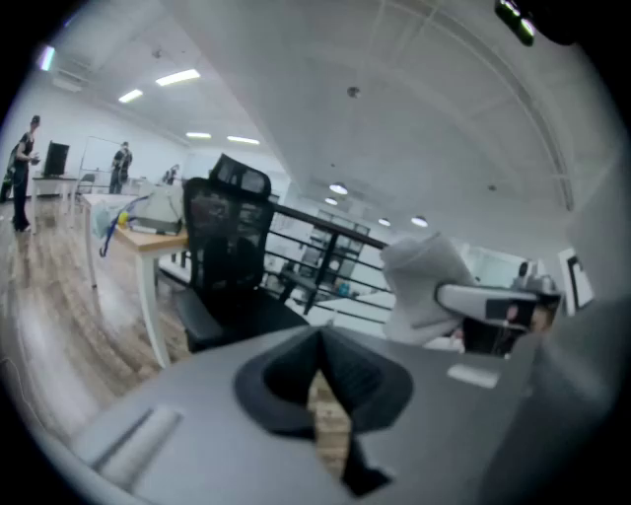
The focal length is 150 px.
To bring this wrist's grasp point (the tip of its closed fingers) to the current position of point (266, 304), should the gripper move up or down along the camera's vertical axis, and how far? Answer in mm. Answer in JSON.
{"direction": "down", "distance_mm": 245}

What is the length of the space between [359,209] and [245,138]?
519.1 centimetres

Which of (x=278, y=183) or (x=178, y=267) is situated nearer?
(x=178, y=267)

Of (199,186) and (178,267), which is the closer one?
(199,186)

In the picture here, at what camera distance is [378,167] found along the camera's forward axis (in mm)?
3741

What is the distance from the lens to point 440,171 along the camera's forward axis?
278.2cm

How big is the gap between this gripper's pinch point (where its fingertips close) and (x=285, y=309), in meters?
0.797

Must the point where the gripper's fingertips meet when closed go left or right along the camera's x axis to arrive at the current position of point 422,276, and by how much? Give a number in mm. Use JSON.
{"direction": "right", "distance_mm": 108}

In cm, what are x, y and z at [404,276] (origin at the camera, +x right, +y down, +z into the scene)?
(9.9, 2.6, 15.0)

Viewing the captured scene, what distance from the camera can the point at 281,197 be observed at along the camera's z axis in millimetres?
5271

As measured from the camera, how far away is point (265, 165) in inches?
189.64

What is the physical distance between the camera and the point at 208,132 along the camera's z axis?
3.435 metres

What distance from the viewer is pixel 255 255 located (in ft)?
2.771

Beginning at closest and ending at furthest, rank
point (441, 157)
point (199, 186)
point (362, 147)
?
point (199, 186) < point (441, 157) < point (362, 147)

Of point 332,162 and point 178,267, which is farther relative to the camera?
point 332,162

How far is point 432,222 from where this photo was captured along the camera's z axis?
5.136 metres

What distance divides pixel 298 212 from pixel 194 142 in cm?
639.0

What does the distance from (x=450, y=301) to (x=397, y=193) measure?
18.213 ft

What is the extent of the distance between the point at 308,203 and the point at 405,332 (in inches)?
269.76

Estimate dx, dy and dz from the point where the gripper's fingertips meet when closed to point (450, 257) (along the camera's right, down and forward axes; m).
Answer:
(0.132, -0.048, 0.014)

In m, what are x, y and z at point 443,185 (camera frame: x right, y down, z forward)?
(3.574, -1.894, 3.200)

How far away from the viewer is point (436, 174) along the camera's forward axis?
295.3cm

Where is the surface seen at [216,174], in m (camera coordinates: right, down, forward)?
(-0.439, -0.349, 0.537)

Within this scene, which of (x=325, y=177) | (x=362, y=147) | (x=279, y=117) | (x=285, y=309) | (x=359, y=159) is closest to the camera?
(x=285, y=309)

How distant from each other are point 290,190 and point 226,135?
3018 mm

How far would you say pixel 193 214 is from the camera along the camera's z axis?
0.508 metres

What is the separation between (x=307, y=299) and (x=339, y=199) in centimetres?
561.5
